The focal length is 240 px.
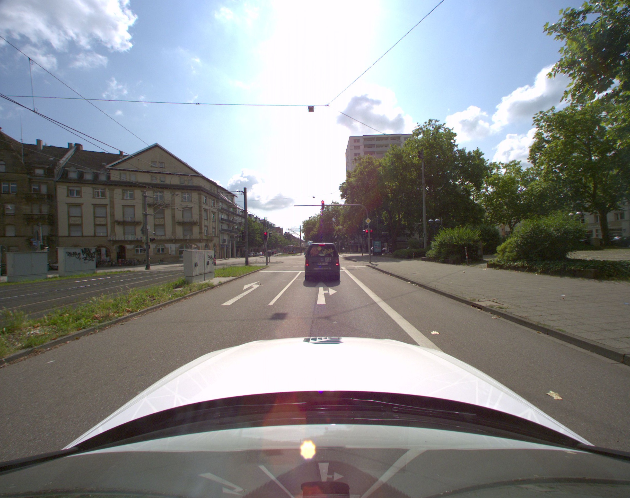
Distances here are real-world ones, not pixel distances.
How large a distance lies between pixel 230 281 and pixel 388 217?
4213cm

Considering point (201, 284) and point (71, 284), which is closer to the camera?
point (201, 284)

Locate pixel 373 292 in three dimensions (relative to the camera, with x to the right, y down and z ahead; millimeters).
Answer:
(1892, 1535, 8205)

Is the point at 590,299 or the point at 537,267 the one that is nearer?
the point at 590,299

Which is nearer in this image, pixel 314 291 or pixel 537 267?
pixel 314 291

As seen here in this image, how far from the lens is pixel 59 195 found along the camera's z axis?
138ft

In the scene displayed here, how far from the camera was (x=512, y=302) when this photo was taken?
5.76 metres

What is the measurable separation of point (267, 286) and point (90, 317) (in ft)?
18.5

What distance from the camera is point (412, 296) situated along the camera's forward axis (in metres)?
7.34

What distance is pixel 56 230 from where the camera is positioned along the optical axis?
137 ft

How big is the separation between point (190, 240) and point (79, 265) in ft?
114

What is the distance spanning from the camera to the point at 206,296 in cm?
797

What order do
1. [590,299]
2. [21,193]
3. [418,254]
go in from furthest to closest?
[21,193] → [418,254] → [590,299]

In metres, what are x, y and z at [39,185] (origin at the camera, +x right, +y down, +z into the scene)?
(-48.85, -10.71, 41.19)

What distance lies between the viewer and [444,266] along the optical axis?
14.5m

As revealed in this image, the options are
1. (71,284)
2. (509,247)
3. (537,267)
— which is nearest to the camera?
(537,267)

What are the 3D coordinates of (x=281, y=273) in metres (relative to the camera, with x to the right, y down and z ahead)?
(-2.38, 1.61, 14.83)

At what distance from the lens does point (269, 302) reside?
672 cm

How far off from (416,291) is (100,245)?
188 feet

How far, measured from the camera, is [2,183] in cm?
3941

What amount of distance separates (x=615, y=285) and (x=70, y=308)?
14661mm

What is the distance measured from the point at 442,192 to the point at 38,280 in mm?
43036

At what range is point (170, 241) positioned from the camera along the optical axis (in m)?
49.0
